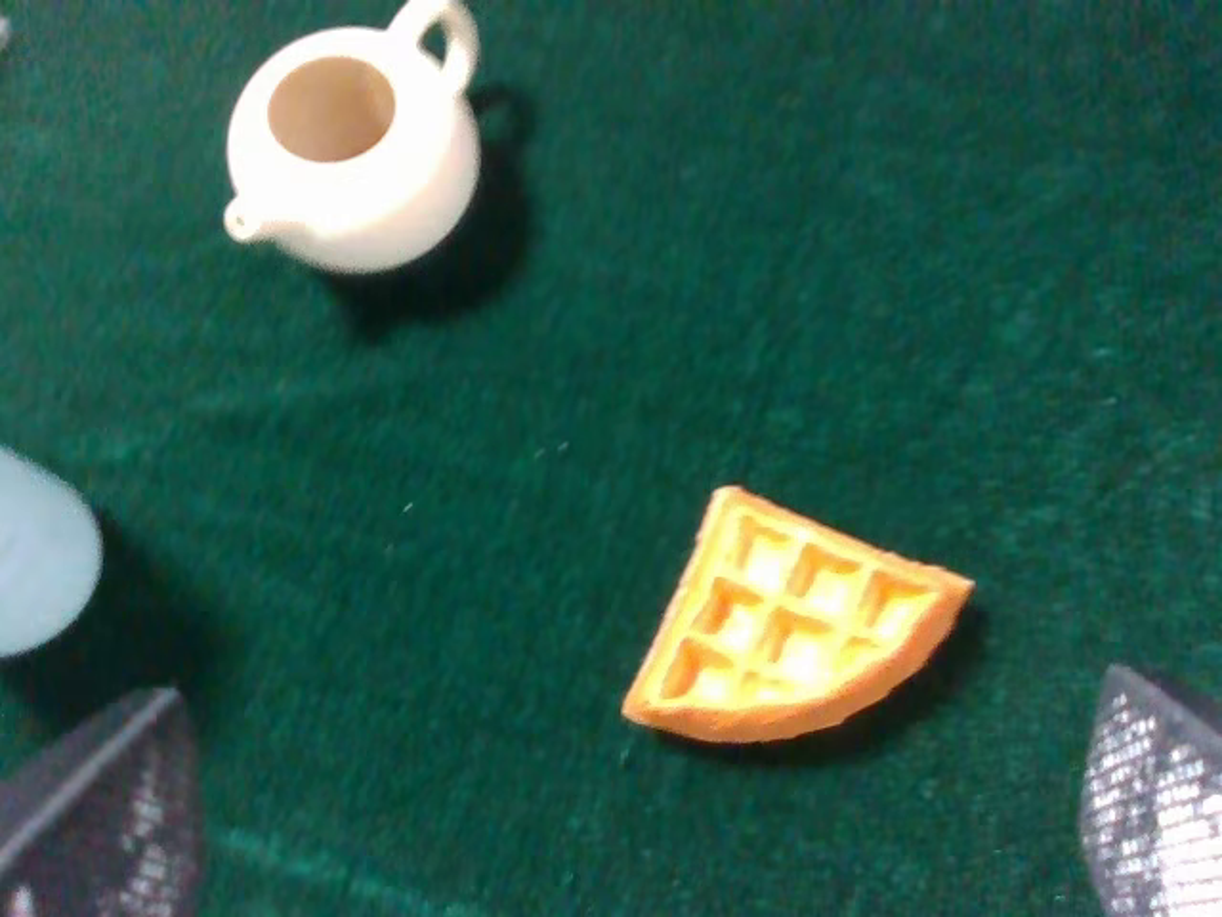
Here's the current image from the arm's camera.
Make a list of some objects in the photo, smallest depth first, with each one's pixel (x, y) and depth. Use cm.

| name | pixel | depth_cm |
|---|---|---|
| yellow toy waffle | [779, 623] | 36.7 |
| light blue object | [50, 541] | 38.7 |
| white toy teapot | [352, 149] | 44.1 |

